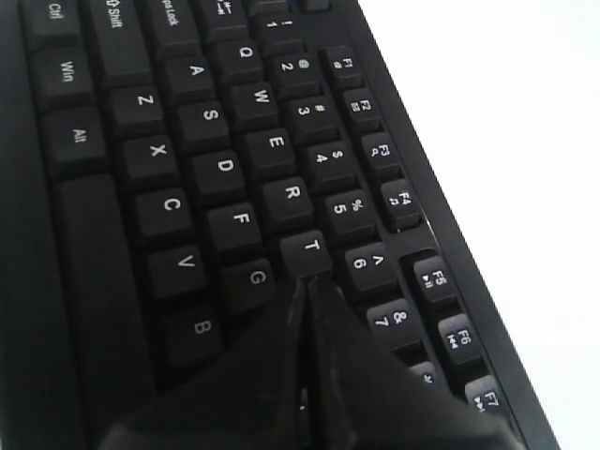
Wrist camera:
the keyboard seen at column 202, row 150 left/right of gripper:
left
the keyboard vert. offset from the tool axis, wrist cam:
up by 3.8 cm
the keyboard ahead of fingertips along the gripper's pointing direction:
4.7 cm
